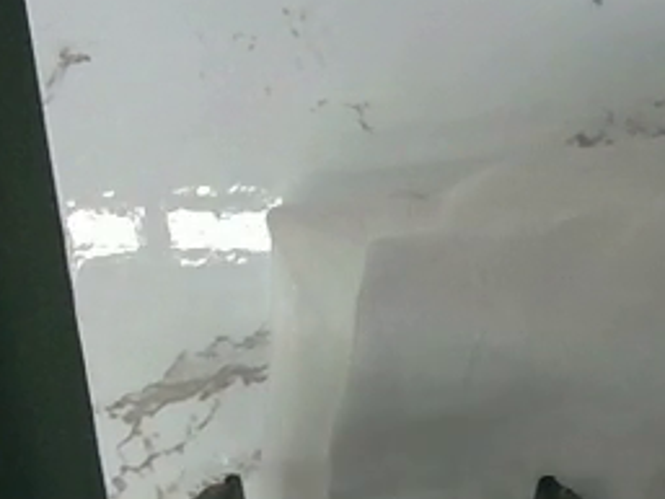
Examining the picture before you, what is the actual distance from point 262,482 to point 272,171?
51 millimetres

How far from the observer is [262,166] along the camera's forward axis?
14.8 centimetres

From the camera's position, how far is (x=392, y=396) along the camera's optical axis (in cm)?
15.3

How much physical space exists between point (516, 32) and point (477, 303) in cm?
3.8

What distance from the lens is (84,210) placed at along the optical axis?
0.155 meters

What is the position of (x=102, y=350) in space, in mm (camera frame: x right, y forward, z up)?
(-36, 161, -16)

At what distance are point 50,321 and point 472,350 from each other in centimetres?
6.7

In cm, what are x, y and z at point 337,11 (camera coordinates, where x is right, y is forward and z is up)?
(0.1, 14.1, 3.2)

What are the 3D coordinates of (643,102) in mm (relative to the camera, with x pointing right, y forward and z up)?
(42, 137, 20)

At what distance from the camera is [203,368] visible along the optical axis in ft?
0.522

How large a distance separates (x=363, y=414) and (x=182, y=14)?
0.063m

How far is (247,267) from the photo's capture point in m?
0.153

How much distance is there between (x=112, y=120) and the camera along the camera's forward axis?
0.493 feet

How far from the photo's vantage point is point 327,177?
14.7 cm

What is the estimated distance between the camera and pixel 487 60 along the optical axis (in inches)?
5.48

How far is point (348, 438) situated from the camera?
157mm

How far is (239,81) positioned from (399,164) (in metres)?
0.025
